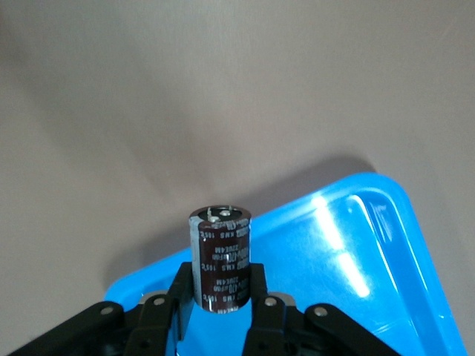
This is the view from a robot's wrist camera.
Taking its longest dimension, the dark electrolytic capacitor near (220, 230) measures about 5.1 centimetres.
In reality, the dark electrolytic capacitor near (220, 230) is 2.7 centimetres wide.
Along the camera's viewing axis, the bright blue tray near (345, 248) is 24.9 centimetres out.
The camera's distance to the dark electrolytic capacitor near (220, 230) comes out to 12.6 centimetres.
